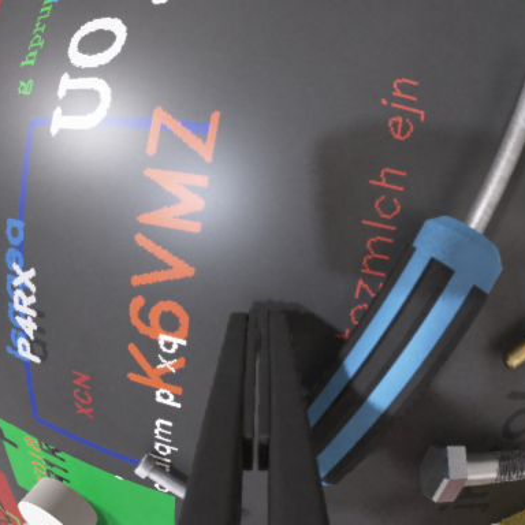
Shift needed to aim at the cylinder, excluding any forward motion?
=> Left by 9.2 cm; down by 9.3 cm.
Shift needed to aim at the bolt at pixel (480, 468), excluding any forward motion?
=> Right by 7.0 cm; down by 3.8 cm.
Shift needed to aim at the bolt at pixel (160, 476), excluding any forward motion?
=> Left by 3.5 cm; down by 5.9 cm.
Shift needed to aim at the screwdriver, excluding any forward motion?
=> Right by 3.3 cm; up by 1.7 cm.
